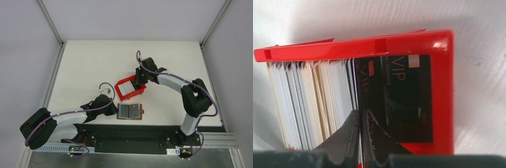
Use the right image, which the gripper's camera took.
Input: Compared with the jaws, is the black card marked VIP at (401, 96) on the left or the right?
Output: right
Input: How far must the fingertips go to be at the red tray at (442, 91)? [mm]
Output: 60
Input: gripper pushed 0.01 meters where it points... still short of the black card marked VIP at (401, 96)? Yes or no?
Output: yes
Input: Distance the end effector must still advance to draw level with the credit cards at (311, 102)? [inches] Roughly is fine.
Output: 1
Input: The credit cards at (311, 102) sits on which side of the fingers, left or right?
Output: left
